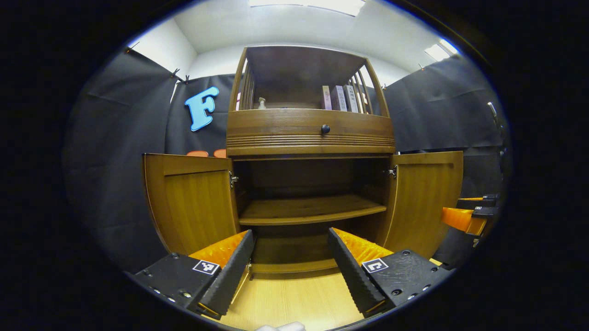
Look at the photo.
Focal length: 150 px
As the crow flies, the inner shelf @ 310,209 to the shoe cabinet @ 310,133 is 30.6 cm.
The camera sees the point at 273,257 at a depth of 51.1 cm.
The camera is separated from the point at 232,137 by 35.8 cm.
